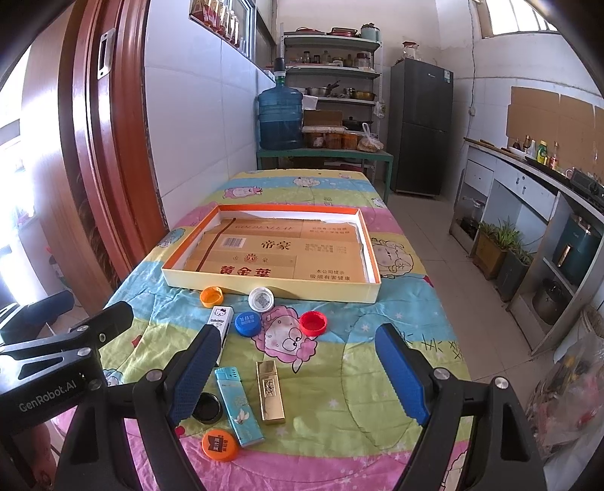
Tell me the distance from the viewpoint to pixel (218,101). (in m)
The camera is 0.620 meters from pixel (218,101).
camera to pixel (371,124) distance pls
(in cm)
Estimated at 203.6 centimeters.
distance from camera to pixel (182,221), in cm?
The camera is 49.6 centimeters from pixel (182,221).
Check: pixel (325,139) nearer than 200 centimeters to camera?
Yes.
